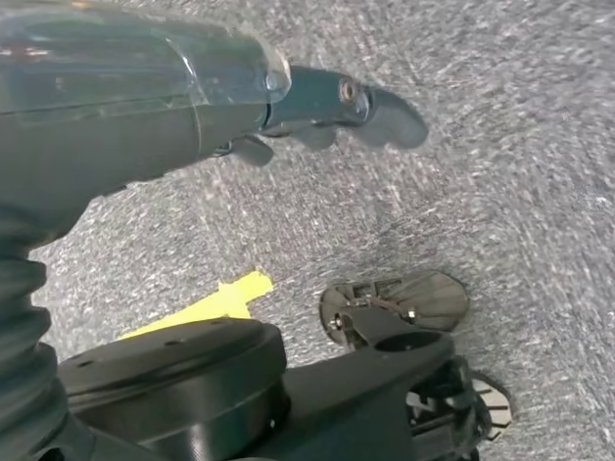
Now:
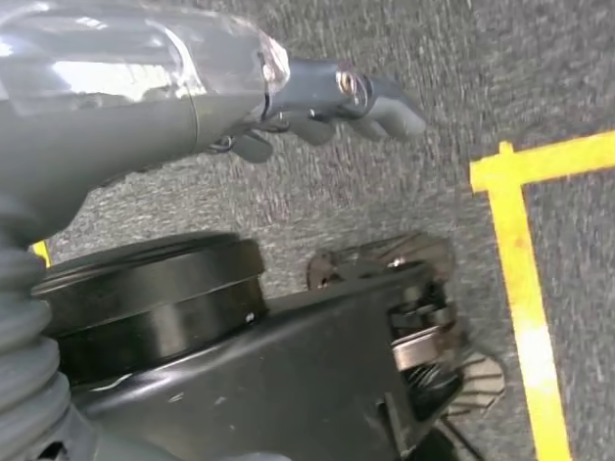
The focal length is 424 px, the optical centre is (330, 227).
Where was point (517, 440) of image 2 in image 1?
out of view
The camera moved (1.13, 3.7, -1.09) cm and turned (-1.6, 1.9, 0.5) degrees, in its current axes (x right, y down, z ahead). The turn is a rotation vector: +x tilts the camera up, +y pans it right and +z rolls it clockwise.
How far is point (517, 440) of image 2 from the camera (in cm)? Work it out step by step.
Same point in image 1: out of view, so can't triangulate
Depth ~ 42.4 cm
